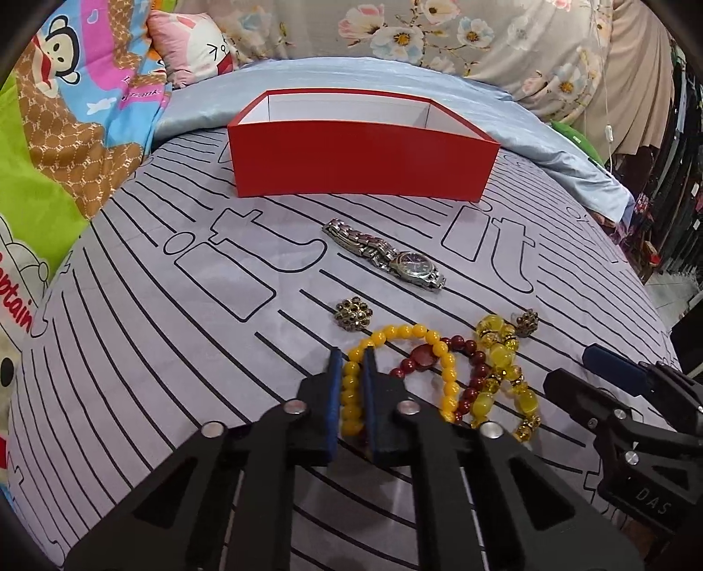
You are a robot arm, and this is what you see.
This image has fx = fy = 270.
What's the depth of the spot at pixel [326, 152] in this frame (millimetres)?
187 mm or so.

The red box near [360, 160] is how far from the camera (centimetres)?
The camera is 20 cm from the red box near [360, 160].

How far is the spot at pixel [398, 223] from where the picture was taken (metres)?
0.20 m, roughly.

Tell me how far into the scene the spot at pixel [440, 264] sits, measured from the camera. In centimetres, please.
I'd estimate 18 cm.

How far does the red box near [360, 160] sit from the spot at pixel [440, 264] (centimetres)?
Straight line: 10 cm.

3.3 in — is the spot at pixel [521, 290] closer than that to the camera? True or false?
false

